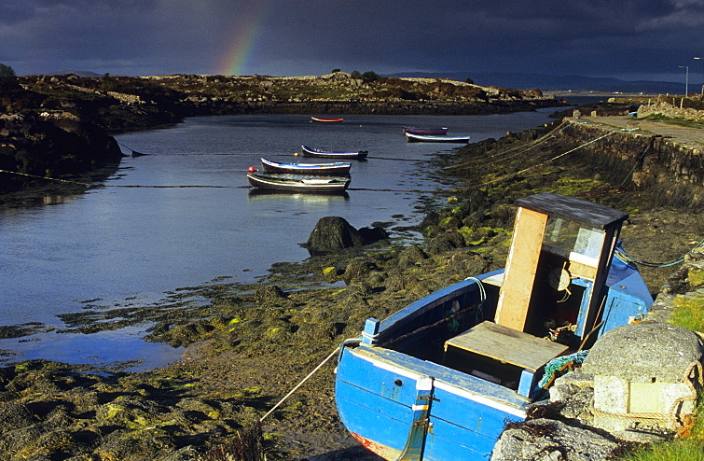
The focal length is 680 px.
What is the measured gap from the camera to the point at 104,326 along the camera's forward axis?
15062 mm

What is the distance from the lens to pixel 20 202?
32.9 meters

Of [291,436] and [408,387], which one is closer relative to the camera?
[408,387]

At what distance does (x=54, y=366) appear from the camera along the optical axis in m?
11.9

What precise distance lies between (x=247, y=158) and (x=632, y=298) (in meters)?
47.7

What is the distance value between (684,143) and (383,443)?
995 inches

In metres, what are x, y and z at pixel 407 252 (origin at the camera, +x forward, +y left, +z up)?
(19.46, -1.59, -0.62)

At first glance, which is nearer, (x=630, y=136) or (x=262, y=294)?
(x=262, y=294)

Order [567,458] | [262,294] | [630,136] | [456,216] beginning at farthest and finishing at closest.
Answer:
1. [630,136]
2. [456,216]
3. [262,294]
4. [567,458]

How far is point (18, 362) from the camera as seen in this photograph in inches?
490

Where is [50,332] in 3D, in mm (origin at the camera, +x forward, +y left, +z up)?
(14680, 6635, -2250)

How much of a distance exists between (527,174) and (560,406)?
34.6 m

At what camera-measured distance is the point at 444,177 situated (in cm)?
4401

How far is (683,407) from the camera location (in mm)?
5265

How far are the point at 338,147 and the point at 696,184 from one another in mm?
44212

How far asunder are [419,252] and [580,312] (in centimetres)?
1007

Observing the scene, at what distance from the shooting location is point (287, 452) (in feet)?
27.5

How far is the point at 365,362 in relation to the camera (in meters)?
7.21

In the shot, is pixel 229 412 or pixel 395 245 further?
pixel 395 245

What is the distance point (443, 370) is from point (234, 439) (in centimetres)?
221

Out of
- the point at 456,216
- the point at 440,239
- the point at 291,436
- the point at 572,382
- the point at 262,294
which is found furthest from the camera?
the point at 456,216

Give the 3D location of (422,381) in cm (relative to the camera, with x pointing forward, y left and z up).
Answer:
(675, -69, -148)

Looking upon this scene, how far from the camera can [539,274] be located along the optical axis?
9.68m
